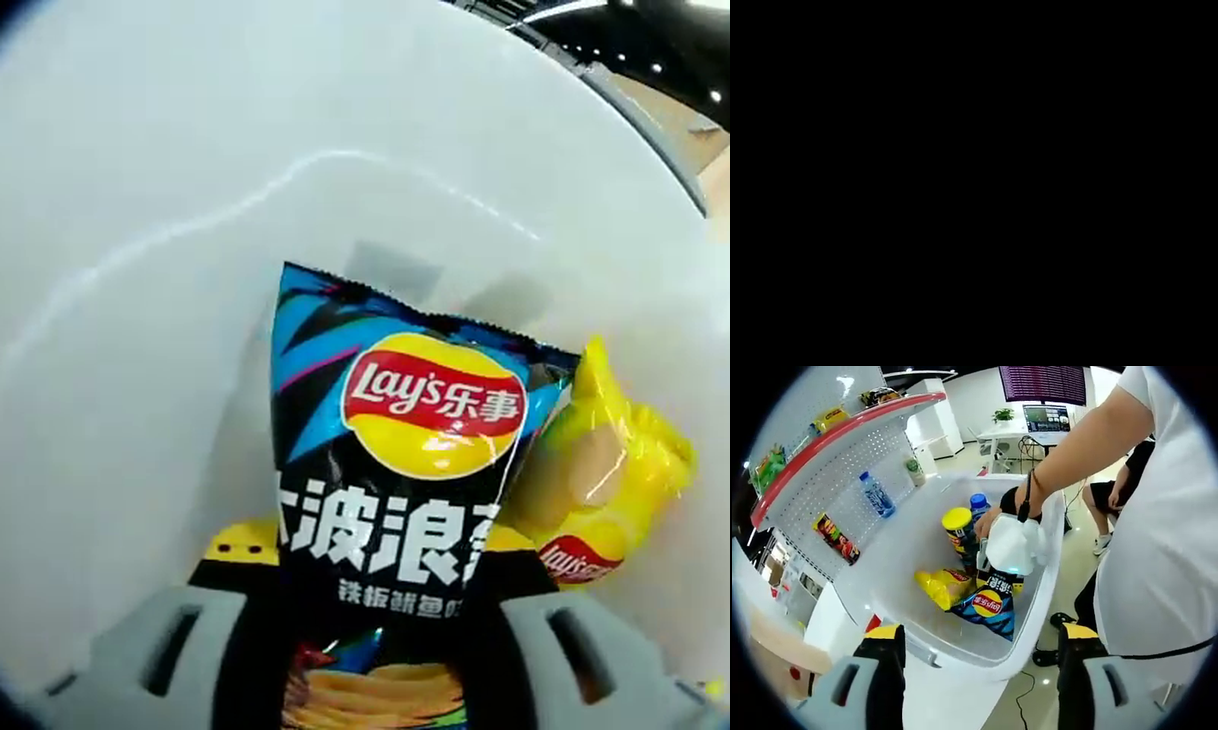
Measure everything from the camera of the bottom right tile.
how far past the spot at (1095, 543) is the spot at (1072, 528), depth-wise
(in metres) The spot at (1072, 528) is farther by 0.19 metres.
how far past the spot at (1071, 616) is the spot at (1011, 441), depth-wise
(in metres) The spot at (1011, 441) is farther by 1.36 metres.
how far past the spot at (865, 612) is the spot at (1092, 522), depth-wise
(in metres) The spot at (1092, 522) is farther by 1.11 metres.
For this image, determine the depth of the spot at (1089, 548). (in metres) 1.25 metres or so.
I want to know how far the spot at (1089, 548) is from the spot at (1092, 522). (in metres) About 0.38 metres.
